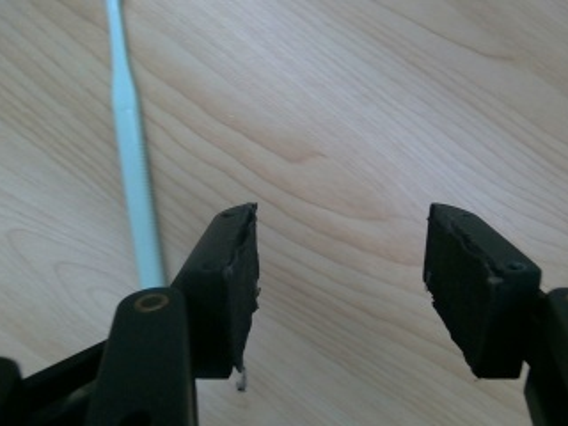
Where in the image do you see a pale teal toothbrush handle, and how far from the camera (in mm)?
[132,144], 197 mm

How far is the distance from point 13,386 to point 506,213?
20.7 centimetres

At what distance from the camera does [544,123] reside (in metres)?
0.188

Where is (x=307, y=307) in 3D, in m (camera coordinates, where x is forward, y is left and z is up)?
(0.202, -0.013, -0.050)

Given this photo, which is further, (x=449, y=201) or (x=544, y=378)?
(x=449, y=201)

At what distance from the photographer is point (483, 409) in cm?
20.1

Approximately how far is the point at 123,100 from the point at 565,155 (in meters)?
0.226

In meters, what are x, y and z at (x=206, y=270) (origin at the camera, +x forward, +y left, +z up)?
(0.072, 0.014, -0.011)

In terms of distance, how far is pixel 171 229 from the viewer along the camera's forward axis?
0.203m

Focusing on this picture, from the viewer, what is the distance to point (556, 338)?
0.198 feet

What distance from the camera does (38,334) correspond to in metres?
0.211

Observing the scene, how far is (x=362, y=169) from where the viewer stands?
195mm

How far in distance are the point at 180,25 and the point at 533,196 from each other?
0.200 metres

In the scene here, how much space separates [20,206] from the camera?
20.7 centimetres

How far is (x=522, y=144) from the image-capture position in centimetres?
18.9

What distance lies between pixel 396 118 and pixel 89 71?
0.512ft

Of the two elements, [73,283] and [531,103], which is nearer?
[531,103]
